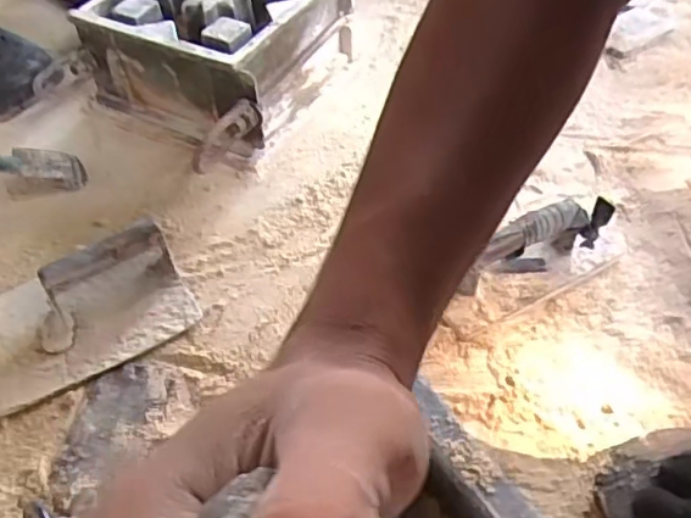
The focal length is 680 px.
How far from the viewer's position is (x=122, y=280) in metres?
0.613

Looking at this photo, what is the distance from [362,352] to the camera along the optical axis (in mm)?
190

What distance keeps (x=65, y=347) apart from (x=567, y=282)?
442mm

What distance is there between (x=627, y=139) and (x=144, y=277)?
0.529m

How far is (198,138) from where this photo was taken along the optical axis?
2.377 ft

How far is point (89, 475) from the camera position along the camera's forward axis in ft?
1.648

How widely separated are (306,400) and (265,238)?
52.6 cm

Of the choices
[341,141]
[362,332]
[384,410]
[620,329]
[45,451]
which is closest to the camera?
[384,410]

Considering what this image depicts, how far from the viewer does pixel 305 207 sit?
68.0 centimetres

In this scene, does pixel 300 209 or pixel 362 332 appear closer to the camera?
pixel 362 332

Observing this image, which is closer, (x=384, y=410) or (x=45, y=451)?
(x=384, y=410)

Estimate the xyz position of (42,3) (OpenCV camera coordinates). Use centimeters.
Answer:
(-41.6, -35.1, 90.3)

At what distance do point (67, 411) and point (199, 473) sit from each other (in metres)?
0.443

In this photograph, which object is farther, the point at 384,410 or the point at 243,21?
the point at 243,21

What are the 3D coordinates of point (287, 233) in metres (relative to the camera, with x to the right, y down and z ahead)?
(-0.057, -0.025, 0.662)

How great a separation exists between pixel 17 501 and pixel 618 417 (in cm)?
45.4

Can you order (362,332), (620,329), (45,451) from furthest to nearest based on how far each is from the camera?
(620,329) → (45,451) → (362,332)

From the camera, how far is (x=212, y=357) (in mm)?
568

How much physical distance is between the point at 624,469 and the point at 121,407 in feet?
1.241

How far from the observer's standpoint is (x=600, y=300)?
610 millimetres

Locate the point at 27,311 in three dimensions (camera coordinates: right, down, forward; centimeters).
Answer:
(-28.3, 4.7, 59.7)

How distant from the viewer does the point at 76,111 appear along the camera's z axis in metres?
0.774

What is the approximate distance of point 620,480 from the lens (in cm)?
48.8
